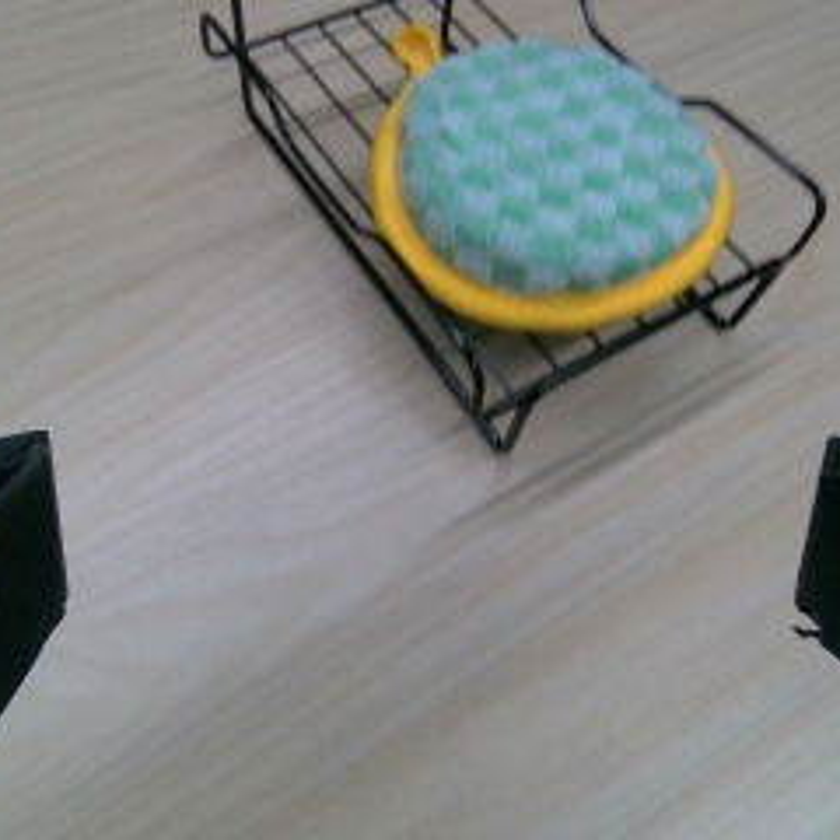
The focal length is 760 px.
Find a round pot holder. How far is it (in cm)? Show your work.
Position in the image: (554, 194)
Edges: (371, 164), (728, 213)
Apparent size = √((728 − 371)² + (213 − 164)²) = 360 px
Physical size ≈ 11.6 cm
Distance from the camera = focal length × physical size ÷ apparent size = 760 × 11.6 ÷ 360 = 24.5 cm
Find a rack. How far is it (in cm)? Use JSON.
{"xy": [320, 75], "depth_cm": 35.3}
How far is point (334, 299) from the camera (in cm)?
29.1
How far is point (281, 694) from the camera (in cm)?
22.3
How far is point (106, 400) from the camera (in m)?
0.267
